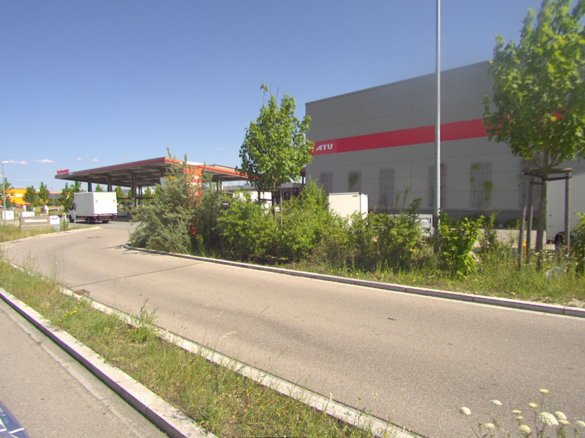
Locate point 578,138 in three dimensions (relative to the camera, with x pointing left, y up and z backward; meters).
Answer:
(-5.40, 1.48, -7.14)

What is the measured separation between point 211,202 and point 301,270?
6.51 m

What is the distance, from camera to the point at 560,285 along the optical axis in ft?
19.9

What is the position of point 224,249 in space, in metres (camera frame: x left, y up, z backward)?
(2.49, -1.07, -13.17)

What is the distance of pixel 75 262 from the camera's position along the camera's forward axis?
11861mm

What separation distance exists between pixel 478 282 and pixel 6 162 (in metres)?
32.7

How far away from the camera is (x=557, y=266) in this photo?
6.98m

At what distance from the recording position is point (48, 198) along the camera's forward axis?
206 feet

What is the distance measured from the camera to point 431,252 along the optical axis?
8304 millimetres

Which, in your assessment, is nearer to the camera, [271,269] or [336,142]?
[271,269]

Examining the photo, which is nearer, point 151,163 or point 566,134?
point 566,134

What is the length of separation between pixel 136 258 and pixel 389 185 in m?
17.6

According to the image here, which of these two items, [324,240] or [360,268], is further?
[324,240]

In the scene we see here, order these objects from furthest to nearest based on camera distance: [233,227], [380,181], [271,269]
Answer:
[380,181]
[233,227]
[271,269]

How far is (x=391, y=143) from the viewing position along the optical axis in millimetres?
24416

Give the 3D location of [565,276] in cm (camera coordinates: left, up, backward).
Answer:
(-458, -94, -636)

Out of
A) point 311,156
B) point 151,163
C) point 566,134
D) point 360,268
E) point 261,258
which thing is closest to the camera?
point 566,134

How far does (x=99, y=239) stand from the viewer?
70.4 feet

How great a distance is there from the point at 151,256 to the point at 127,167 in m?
31.4

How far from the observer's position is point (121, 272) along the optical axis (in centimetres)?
942

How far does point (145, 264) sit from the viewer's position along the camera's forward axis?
35.2ft

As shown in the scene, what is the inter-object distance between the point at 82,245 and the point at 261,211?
12560 mm

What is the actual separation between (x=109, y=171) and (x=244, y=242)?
125 ft
